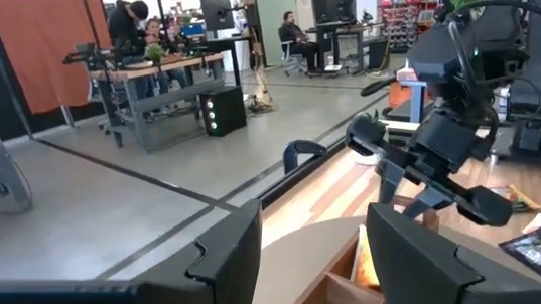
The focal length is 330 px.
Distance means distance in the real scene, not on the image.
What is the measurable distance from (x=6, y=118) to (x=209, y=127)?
2.278 metres

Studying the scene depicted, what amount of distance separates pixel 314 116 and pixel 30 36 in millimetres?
3363

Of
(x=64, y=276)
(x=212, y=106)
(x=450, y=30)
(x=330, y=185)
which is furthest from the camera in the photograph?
(x=212, y=106)

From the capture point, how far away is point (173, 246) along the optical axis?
2.091 m

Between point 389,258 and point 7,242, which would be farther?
point 7,242

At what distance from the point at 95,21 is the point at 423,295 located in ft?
15.151

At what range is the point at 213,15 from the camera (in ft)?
13.070

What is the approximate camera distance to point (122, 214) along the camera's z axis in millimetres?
2559

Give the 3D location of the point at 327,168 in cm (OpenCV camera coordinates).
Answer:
(12.7, 3.7, 70.9)

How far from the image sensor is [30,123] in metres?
4.309

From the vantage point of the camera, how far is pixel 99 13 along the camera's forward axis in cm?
389.2

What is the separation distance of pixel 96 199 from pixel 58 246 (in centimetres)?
63.3

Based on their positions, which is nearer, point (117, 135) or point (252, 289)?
point (252, 289)

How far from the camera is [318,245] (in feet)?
1.527

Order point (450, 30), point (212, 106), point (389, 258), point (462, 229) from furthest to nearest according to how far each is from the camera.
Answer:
1. point (212, 106)
2. point (462, 229)
3. point (450, 30)
4. point (389, 258)

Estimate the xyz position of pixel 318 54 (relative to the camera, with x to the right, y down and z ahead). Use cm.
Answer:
(80.1, -159.0, 535.5)

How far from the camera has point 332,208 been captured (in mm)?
554

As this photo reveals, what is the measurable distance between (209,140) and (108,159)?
3.670ft

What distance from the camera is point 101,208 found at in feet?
8.828

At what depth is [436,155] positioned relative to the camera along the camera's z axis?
325mm

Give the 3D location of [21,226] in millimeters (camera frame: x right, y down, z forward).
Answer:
(-1890, 574, 2571)

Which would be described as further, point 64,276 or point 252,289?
point 64,276

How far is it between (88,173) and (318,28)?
3.752 metres
